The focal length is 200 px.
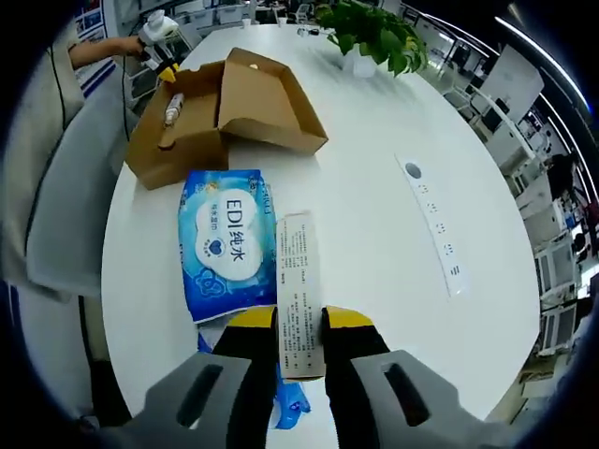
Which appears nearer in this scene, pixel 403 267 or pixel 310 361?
pixel 310 361

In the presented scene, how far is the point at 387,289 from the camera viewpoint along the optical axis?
24.1 centimetres

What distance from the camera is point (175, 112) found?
320 millimetres

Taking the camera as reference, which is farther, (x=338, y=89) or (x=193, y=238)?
(x=338, y=89)

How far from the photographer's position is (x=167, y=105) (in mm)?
317

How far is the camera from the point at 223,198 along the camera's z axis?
22.3 cm

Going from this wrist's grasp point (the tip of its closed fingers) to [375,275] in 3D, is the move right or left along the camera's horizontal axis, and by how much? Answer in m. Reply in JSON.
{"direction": "right", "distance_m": 0.092}

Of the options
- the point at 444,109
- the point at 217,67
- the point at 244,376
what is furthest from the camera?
the point at 444,109

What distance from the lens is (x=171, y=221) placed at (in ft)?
0.811

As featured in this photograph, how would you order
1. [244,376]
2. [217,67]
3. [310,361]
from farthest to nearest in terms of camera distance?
[217,67] > [310,361] > [244,376]

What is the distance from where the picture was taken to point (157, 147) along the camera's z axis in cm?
19.7

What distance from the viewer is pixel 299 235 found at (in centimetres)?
13.3

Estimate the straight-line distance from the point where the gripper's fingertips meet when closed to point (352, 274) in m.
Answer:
0.132

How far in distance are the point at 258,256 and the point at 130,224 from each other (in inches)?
9.38

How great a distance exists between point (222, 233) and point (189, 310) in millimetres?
92

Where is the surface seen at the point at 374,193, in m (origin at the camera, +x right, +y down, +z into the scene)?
(0.122, -0.045, 0.305)

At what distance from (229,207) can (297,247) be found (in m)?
0.127

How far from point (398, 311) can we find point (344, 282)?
0.302 feet

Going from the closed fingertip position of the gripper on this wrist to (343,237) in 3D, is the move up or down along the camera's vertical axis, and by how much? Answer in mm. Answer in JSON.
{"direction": "up", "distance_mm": 33}

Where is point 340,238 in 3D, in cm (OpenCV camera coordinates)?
(5.5, 2.4, 26.6)

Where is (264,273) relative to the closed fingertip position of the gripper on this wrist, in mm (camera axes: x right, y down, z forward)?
(-48, -1, 69)

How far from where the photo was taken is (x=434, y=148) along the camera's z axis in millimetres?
396

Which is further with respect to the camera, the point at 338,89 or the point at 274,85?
the point at 338,89

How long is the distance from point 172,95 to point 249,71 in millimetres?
204

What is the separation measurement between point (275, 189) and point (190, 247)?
0.148 meters

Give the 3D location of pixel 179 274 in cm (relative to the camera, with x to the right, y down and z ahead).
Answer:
(-16.0, 7.1, 21.9)

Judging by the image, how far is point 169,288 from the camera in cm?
20.9
